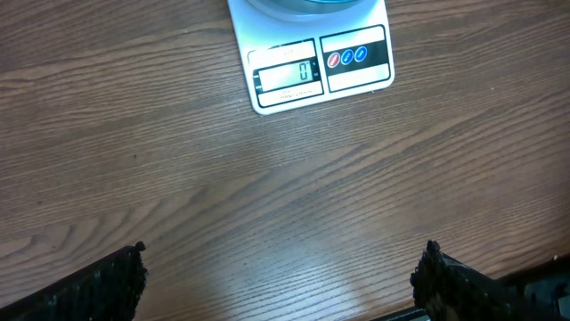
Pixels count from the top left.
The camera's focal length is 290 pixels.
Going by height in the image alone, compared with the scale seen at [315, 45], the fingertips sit lower.
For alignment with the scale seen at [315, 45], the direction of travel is right.
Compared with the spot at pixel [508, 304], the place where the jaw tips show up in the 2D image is higher.
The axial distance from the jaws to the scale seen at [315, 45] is 238 mm.
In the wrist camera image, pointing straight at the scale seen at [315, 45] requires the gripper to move up.
